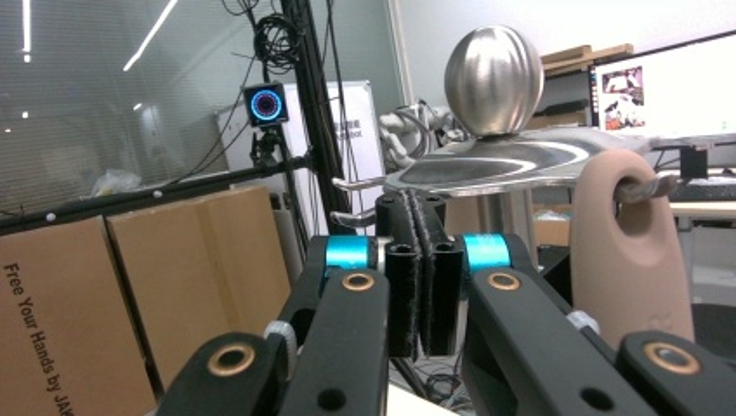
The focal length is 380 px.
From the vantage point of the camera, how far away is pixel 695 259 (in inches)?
60.89

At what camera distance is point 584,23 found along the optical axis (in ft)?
8.56

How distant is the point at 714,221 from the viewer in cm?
148.7

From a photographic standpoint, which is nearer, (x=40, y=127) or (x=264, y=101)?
(x=264, y=101)

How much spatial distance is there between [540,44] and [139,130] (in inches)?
114.37

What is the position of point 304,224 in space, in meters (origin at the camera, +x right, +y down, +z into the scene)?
(-0.258, 0.070, 1.546)

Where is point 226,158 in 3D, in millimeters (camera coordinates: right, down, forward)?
(-944, -326, 2520)

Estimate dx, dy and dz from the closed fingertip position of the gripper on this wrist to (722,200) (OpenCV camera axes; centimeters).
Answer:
(109.0, -2.8, 104.8)

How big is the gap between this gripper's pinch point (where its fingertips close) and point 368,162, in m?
2.38

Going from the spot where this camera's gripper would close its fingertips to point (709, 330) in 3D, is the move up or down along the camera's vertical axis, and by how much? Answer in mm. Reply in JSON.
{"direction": "down", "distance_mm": 293}

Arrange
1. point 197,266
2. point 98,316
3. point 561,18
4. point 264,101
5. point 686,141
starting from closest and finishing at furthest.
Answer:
point 264,101
point 686,141
point 98,316
point 197,266
point 561,18

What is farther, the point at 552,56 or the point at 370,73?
the point at 370,73

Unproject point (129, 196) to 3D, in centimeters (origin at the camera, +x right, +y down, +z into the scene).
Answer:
(-67.0, -3.0, 105.4)

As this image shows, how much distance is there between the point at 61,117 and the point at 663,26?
3663 mm

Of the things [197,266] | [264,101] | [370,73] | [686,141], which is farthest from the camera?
[370,73]

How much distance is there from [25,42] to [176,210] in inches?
54.19

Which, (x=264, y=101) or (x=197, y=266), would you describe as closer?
(x=264, y=101)

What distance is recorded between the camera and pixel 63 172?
2.18m

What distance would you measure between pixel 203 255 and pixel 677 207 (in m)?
1.91

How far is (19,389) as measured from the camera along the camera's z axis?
4.683 feet

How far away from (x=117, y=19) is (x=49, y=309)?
5.913ft

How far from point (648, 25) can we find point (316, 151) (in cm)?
237.9

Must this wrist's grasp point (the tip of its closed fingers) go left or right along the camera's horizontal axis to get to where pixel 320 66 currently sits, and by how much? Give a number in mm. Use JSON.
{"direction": "left", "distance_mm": 182}

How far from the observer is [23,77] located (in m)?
2.06

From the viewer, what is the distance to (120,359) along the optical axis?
5.333ft

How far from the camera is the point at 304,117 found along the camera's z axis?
55.62 inches

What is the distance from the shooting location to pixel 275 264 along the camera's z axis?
81.48 inches
